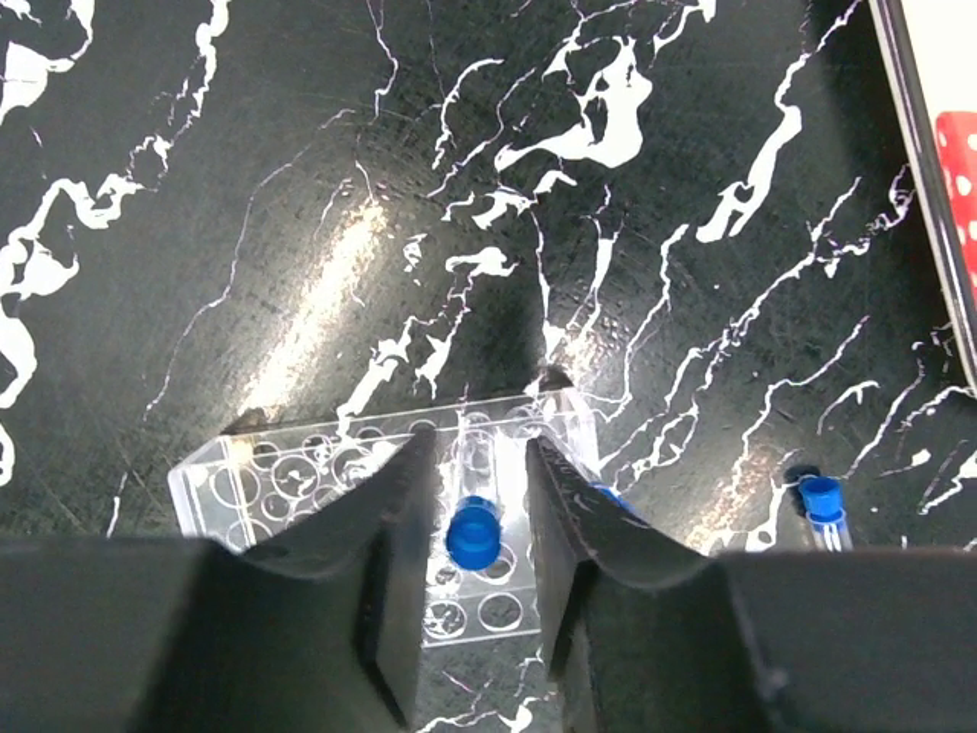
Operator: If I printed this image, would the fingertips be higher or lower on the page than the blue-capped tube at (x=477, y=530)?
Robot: In the image, the fingertips appear higher than the blue-capped tube at (x=477, y=530).
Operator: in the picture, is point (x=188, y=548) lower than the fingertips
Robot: Yes.
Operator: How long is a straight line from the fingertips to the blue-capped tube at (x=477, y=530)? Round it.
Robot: I estimate 1 in.
